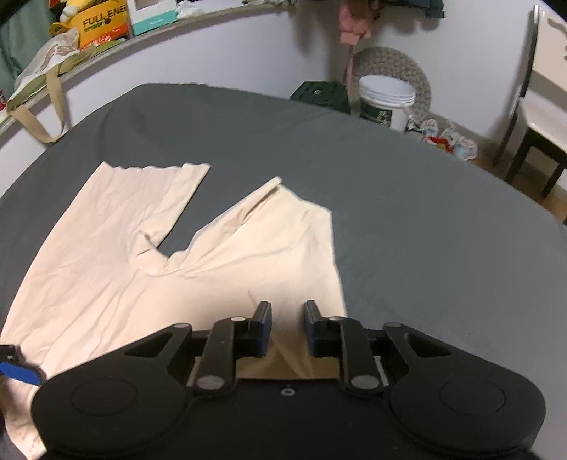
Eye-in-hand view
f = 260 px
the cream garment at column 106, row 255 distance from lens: 22.8 centimeters
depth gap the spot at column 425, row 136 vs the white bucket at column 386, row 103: 13.5 centimeters
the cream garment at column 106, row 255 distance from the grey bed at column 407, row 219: 30.2 centimeters
